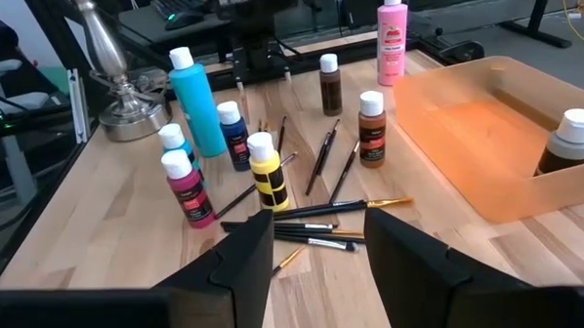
The range from the camera to the spot at column 420, row 302 is 69 mm.
In camera coordinates, the spot at column 562, row 76 has a depth of 2106 mm.
The picture puts the spot at column 394, row 51 at a depth of 563 mm.
The spot at column 562, row 76 and the spot at column 394, row 51 are 2288 mm apart.
The depth of the spot at column 455, row 277 is 60 mm.
Comparing the spot at column 428, row 122 with the spot at column 422, row 53, the object at greater depth is the spot at column 422, row 53.
Along the camera's viewing axis, the spot at column 433, row 24 is 3280 mm out.
distance from the spot at column 455, row 277 to the spot at column 428, row 122 is roughly 369 mm
